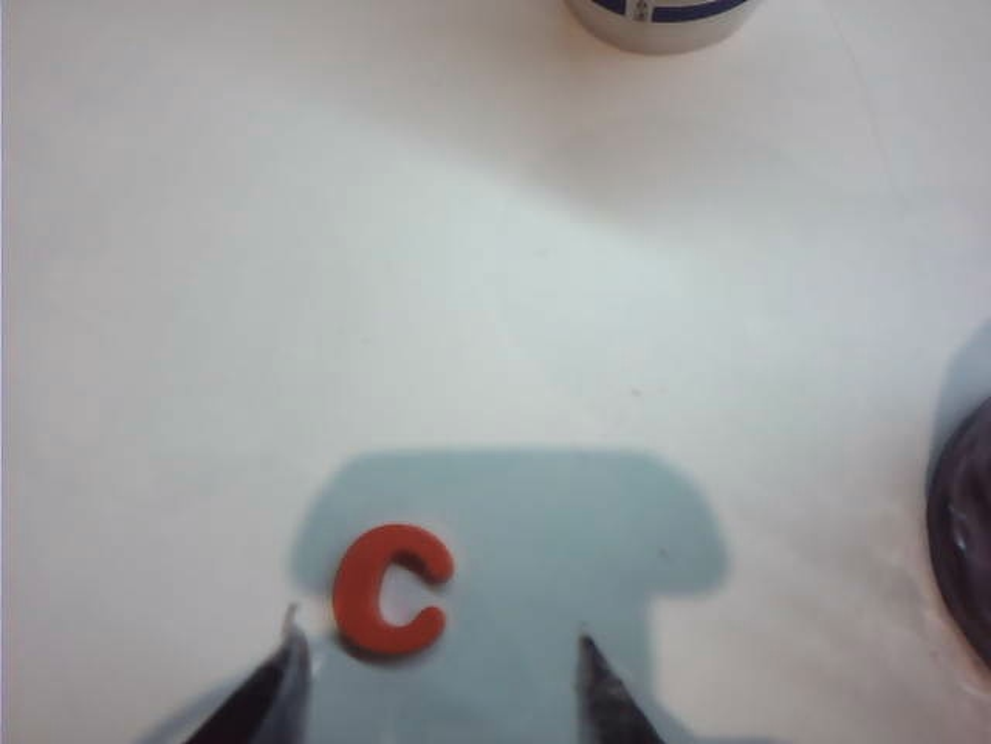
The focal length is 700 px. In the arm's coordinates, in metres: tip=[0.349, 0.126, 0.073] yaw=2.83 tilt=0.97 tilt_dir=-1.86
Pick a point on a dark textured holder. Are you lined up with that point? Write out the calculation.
Dark textured holder: pixel (968, 535)
Where the gripper would land if lowered straight down: (463, 654)
Gap right in the image: about 0.089 m
Gap up in the image: about 0.021 m
Image right, in the arm's axes = (cos(yaw), sin(yaw)) = (cos(2.83), sin(2.83)) = (-0.952, 0.307)
Image up, in the arm's axes = (-sin(yaw), cos(yaw)) = (-0.307, -0.952)
Move = gap right * image right + gap up * image up = 0.089 * (-0.952, 0.307) + 0.021 * (-0.307, -0.952) = (-0.091, 0.007) m
Target = tip + move = (0.349, 0.126) + (-0.091, 0.007) = (0.258, 0.133) m
Length of the move = sqrt((-0.091)^2 + 0.007^2) = 0.091 m
Lined up (within 0.02 m)? 0.091 >= 0.02, so no
